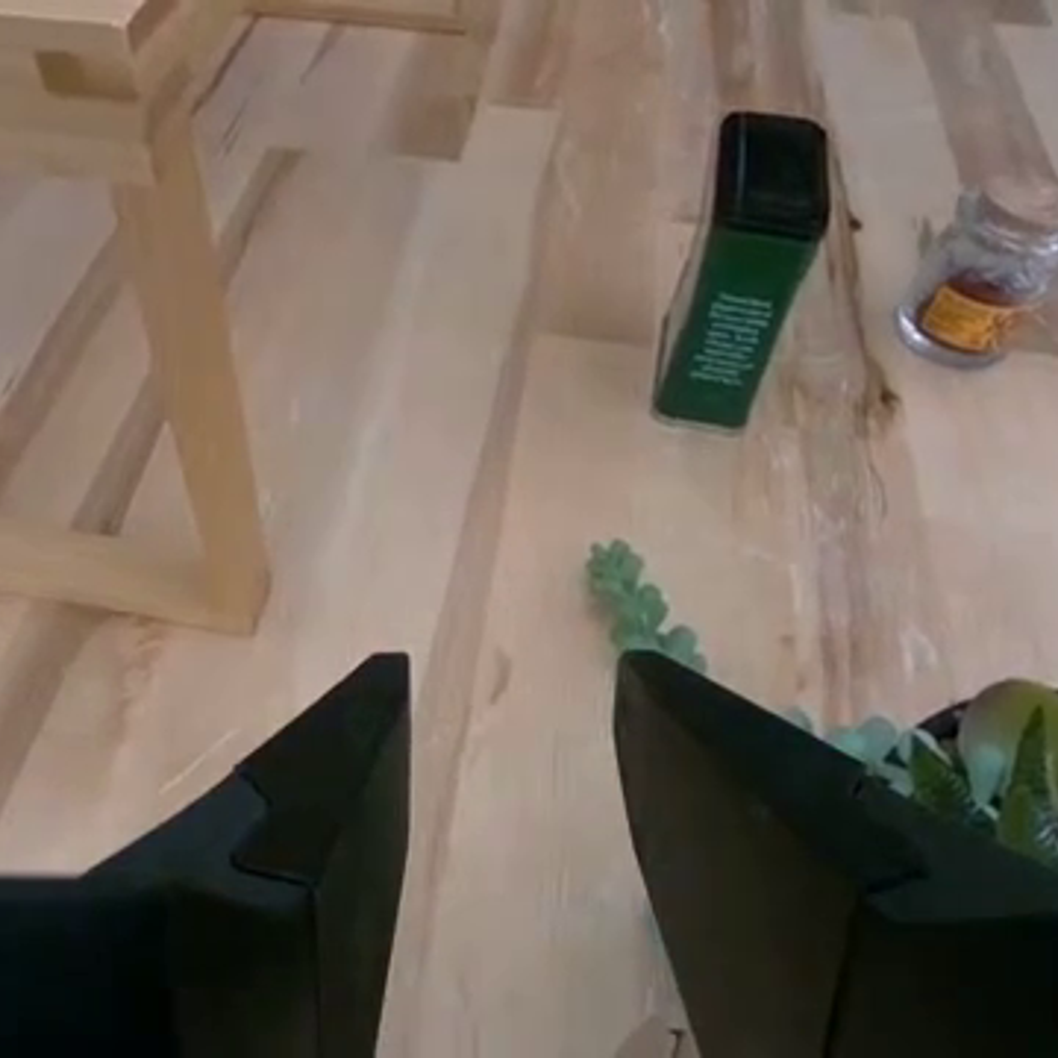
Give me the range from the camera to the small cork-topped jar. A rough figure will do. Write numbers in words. Thirty-two centimetres
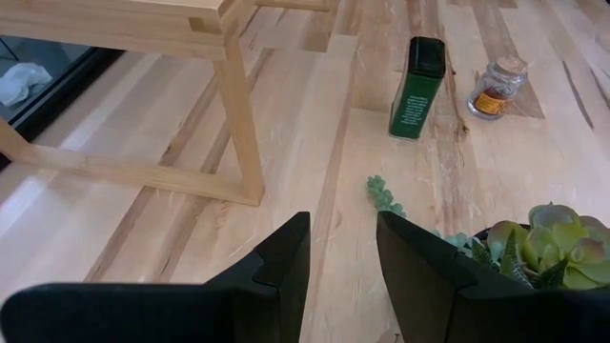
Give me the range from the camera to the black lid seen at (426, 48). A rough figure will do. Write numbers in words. Twenty-nine centimetres
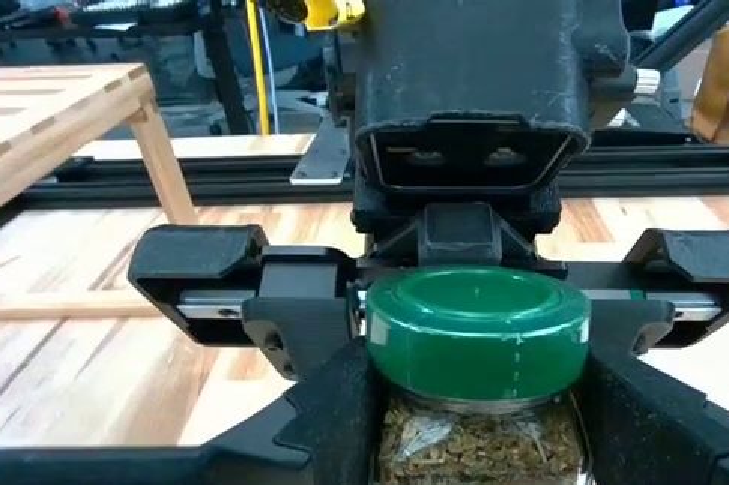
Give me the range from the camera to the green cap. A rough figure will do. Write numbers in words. Eight centimetres
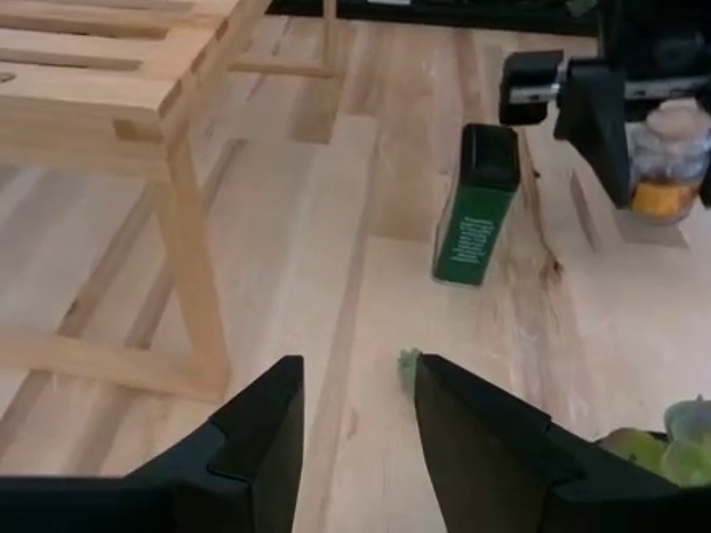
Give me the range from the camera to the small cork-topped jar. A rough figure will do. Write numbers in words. Twenty-nine centimetres
